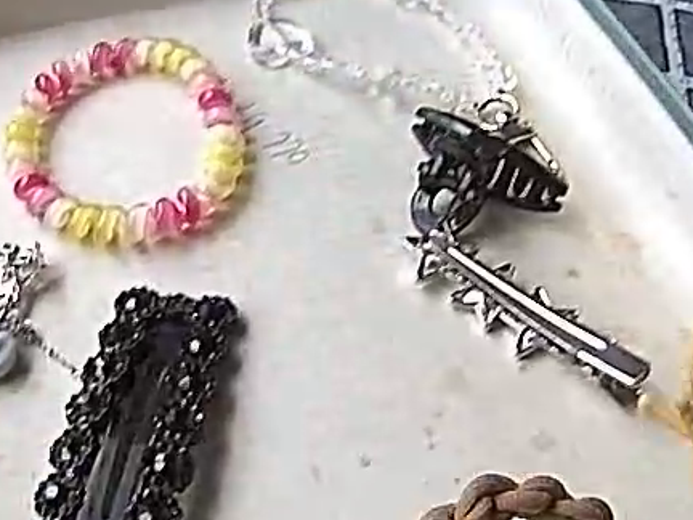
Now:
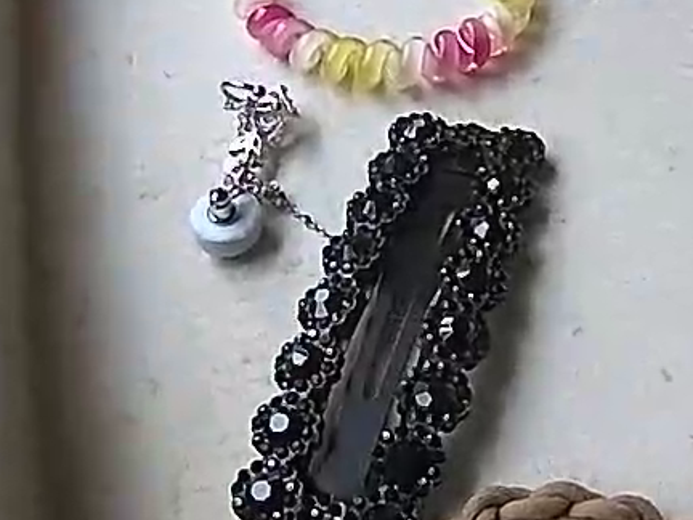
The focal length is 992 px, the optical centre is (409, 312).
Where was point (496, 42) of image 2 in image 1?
[206, 205]
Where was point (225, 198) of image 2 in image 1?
out of view
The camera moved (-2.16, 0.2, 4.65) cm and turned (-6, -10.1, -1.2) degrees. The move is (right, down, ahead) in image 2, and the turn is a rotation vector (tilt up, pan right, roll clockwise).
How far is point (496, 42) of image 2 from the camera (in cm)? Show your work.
In image 1: (206, 205)
Lens distortion: too large to triangulate
Depth ~ 18.1 cm
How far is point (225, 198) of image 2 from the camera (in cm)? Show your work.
In image 1: out of view, so can't triangulate
Depth ~ 16.1 cm
